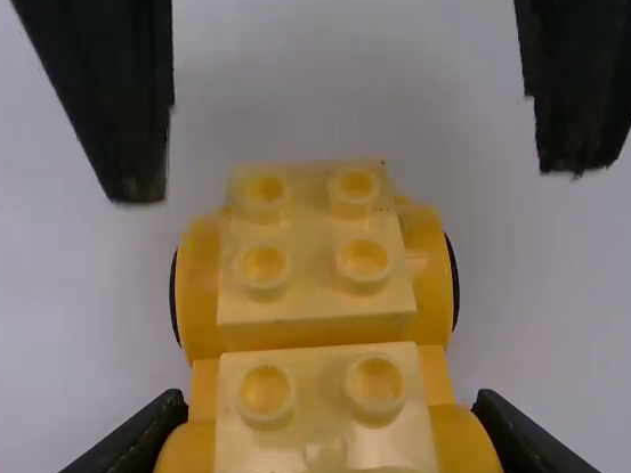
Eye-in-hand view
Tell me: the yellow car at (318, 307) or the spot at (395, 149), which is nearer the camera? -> yellow car at (318, 307)
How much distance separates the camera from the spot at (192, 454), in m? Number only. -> 0.070
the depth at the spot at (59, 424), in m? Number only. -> 0.106
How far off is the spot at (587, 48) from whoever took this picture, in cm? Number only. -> 6.1
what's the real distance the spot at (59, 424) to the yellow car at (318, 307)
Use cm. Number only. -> 7.6
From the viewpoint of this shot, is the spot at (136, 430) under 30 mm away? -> No.
